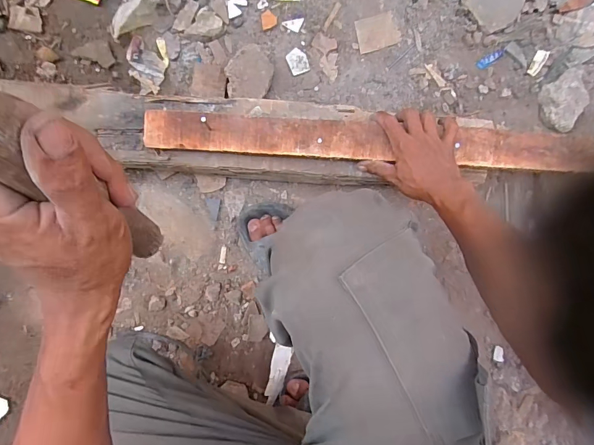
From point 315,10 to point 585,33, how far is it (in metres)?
0.491

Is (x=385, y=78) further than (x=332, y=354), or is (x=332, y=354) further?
(x=385, y=78)

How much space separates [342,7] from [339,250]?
62.4 centimetres

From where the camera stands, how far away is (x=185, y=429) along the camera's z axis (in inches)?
18.01

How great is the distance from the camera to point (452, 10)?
70.1cm

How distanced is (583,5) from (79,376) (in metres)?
0.949

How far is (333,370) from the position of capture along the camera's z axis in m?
0.231

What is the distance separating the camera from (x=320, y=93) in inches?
27.17

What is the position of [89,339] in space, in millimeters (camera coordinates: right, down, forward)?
(-129, 73, 224)

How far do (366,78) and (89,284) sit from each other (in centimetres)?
61.2

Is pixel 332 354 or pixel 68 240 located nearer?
pixel 68 240

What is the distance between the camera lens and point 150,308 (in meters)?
0.685

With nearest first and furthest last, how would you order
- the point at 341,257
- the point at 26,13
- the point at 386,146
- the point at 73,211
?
the point at 73,211, the point at 341,257, the point at 386,146, the point at 26,13

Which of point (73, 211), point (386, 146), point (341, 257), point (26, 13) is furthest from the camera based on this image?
point (26, 13)

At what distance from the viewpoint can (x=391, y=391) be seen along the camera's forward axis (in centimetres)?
23.1

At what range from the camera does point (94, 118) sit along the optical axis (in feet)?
1.880

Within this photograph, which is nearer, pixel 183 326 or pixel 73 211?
pixel 73 211

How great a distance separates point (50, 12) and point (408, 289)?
2.537 ft

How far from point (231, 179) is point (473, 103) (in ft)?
1.529

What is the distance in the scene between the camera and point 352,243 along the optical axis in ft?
0.701

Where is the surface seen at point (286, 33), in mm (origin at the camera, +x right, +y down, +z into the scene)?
(-21, -340, 685)

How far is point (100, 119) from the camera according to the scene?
22.59 inches

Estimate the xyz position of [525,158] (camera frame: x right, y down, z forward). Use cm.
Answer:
(34.2, -9.5, 58.1)
